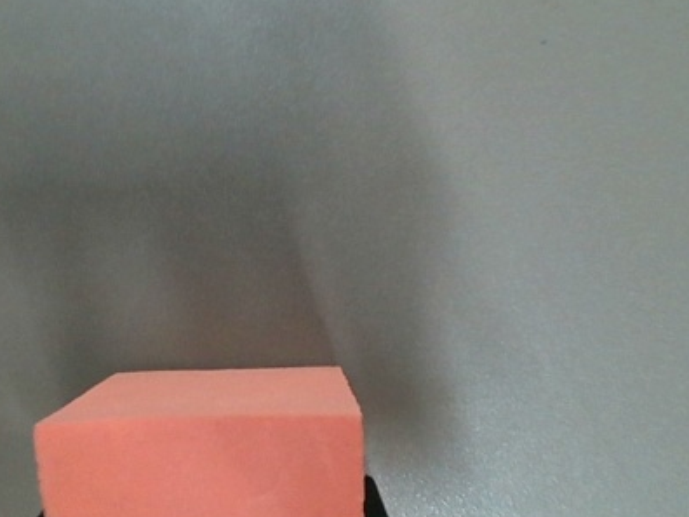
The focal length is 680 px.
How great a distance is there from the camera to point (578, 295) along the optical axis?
0.612 feet

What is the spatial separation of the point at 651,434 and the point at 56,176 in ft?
0.576

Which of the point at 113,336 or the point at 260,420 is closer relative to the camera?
the point at 260,420

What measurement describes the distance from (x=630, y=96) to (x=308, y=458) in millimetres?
133

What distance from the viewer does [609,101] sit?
0.189 meters

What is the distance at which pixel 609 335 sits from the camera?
0.612 feet

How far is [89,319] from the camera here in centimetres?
18.1

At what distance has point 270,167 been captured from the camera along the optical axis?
7.28 inches

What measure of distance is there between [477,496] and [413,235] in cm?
7.2

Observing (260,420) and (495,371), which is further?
(495,371)

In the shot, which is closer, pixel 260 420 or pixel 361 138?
pixel 260 420

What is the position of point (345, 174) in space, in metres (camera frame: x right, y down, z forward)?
(0.000, -0.023, 0.186)

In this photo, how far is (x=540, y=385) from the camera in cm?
18.5

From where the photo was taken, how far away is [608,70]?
0.620 ft

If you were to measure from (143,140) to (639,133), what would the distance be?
13.4 centimetres

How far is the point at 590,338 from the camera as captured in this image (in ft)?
0.611

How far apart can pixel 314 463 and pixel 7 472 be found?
0.357 ft

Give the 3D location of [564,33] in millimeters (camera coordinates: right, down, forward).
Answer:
(59, -61, 189)

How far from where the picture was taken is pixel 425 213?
0.186 metres

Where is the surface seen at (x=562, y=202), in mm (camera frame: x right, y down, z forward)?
(58, -15, 187)

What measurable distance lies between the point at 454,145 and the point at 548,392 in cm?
7.0
